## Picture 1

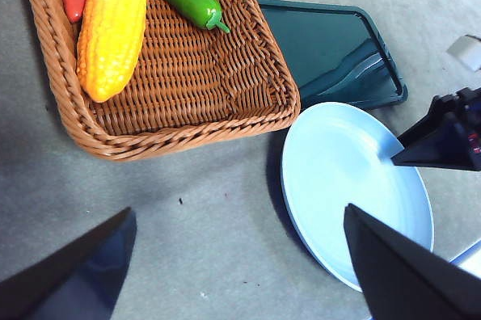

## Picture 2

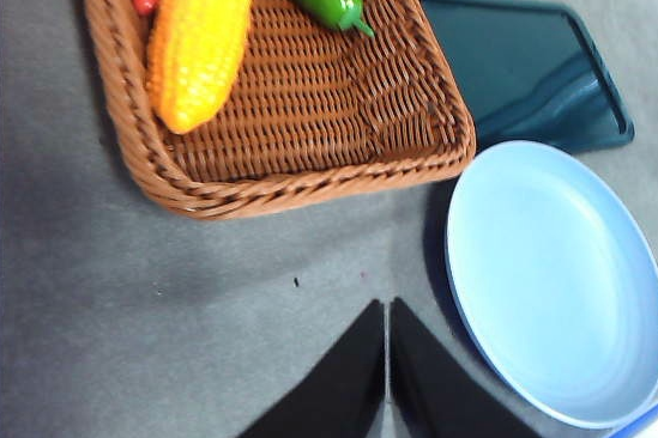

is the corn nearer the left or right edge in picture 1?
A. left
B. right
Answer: A
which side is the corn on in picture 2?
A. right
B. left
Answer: B
